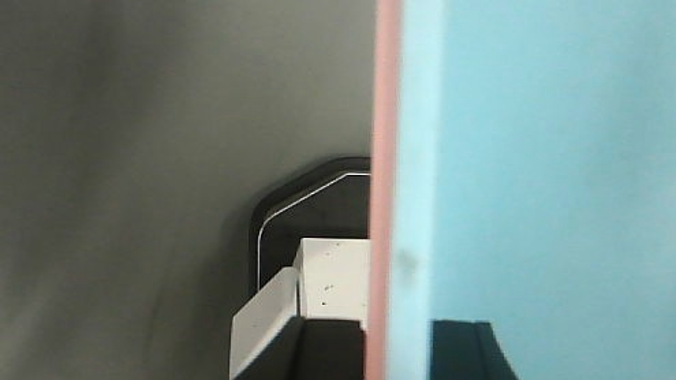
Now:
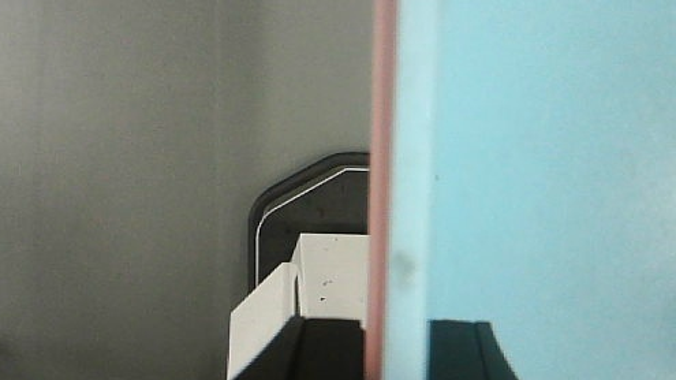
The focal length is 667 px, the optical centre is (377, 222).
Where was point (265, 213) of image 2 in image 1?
[267, 218]
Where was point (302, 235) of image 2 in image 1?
[303, 240]
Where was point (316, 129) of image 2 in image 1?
[316, 133]
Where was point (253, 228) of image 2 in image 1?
[254, 233]
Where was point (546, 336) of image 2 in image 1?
[547, 346]
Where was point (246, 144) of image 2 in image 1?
[247, 148]
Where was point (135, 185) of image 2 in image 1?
[137, 190]
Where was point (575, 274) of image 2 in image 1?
[575, 283]
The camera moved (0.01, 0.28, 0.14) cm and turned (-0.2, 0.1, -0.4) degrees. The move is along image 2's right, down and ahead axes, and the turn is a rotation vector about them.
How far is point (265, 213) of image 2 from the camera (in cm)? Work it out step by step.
Match in image 1: (267, 218)
Lens distortion: small
Corrected for the turn = (267, 218) rotated by (0.2, -0.1, 0.4) degrees = (266, 215)
Parallax in y = 215 − 213 = 2 px, too small to triangulate
Depth by eye ≈ 94.3 cm
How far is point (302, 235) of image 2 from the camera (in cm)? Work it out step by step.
Match in image 1: (303, 240)
Lens distortion: small
Corrected for the turn = (303, 240) rotated by (0.2, -0.1, 0.4) degrees = (302, 237)
Parallax in y = 237 − 235 = 2 px, too small to triangulate
Depth by eye ≈ 100.9 cm
